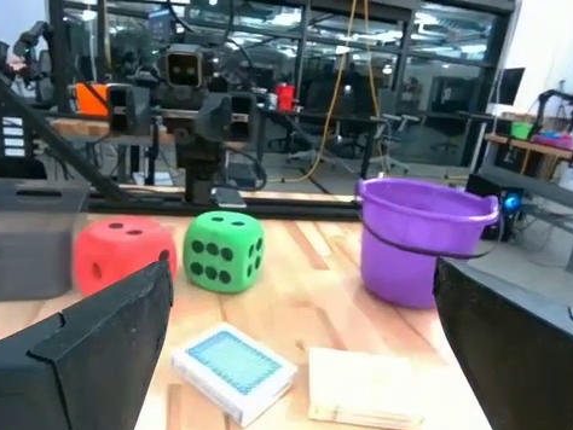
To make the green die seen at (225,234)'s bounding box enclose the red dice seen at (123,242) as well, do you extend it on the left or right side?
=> left
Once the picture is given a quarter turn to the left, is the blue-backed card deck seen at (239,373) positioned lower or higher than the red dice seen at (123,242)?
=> higher
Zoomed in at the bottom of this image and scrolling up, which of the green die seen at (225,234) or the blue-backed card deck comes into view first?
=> the blue-backed card deck
